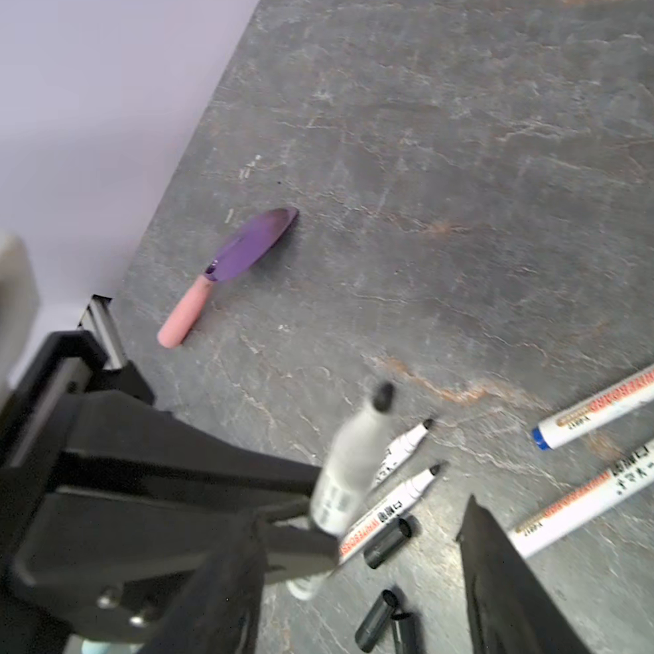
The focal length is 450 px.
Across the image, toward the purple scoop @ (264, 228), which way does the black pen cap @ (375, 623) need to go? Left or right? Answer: left
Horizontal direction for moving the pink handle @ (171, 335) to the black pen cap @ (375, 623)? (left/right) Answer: right
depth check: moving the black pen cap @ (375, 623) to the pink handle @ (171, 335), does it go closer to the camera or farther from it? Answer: farther
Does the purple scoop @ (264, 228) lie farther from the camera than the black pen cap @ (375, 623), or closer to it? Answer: farther
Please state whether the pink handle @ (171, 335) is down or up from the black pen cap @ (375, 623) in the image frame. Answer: up
